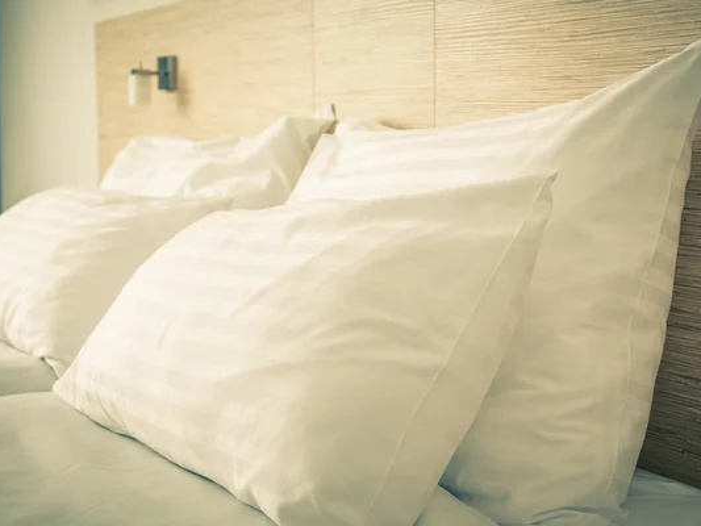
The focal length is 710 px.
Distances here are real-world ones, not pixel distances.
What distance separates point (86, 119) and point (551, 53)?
221 centimetres

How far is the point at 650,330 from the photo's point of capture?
88 centimetres

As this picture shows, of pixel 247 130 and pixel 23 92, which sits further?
pixel 23 92

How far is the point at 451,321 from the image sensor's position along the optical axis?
2.44 feet

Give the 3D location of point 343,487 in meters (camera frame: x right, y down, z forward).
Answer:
(-0.01, 0.21, 0.67)

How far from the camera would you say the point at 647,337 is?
2.85 feet

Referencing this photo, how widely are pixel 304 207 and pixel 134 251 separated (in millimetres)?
564

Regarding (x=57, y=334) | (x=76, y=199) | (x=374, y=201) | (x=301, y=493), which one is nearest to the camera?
(x=301, y=493)

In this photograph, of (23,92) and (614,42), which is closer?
(614,42)

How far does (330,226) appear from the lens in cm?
85

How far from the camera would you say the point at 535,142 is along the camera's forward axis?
0.93 metres

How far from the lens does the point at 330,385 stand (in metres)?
0.70

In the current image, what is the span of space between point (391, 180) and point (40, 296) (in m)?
0.72

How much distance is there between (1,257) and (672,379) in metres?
1.33

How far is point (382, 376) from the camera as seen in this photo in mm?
709

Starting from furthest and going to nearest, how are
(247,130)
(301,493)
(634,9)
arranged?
(247,130)
(634,9)
(301,493)

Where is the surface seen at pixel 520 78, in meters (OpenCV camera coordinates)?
(0.30, -0.33, 1.26)

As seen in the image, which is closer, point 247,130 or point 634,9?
point 634,9

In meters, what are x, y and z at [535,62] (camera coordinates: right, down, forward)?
(0.32, -0.35, 1.23)

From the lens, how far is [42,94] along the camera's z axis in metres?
3.24

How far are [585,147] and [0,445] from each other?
850 millimetres

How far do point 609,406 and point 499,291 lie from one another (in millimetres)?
203

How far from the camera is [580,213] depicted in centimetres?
87
